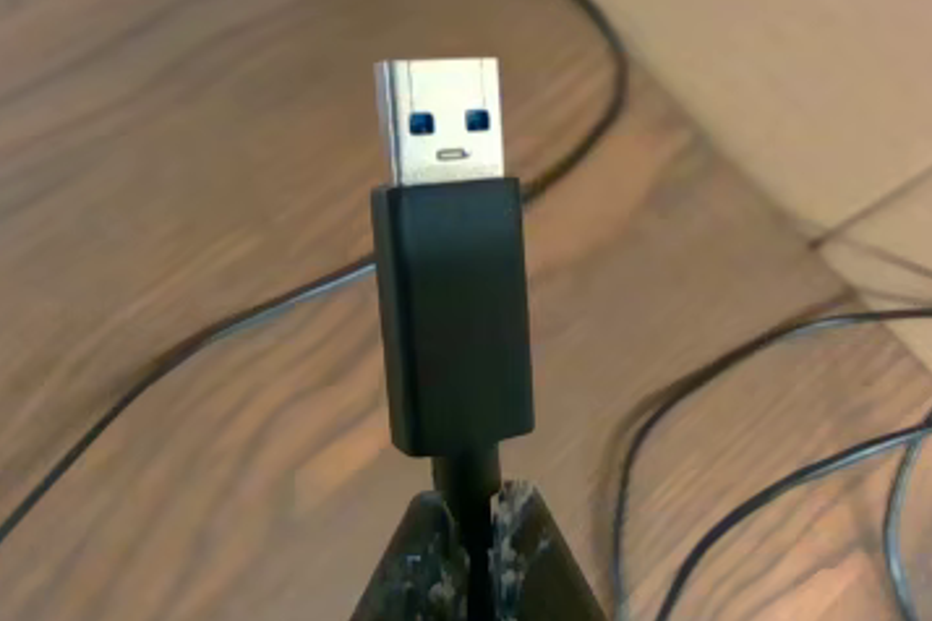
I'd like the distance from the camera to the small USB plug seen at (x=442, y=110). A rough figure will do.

approx. 9 centimetres

